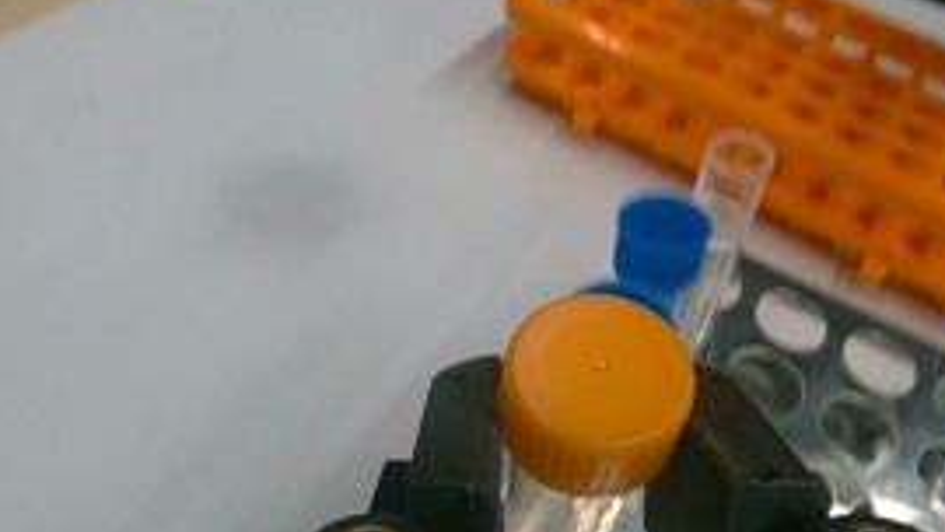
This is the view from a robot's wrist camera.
direction to move the blue cap at pixel <663, 225> to reach the orange rack at pixel <932, 169>, left or right: right
The answer for where the orange rack at pixel <932, 169> is vertically in the image relative to the orange cap at pixel <596, 365> is up.
Since the orange cap at pixel <596, 365> won't move, the orange rack at pixel <932, 169> must go to the left in the image to meet it.
The vertical direction in the picture that takes the orange cap at pixel <596, 365> to the blue cap at pixel <663, 225> is up.
